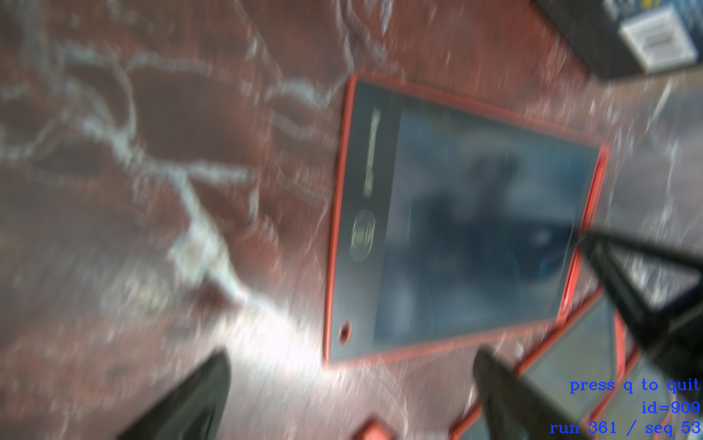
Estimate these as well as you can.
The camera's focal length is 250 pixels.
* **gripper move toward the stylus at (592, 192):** Right by 19.5 centimeters, up by 1.6 centimeters, forward by 12.3 centimeters.
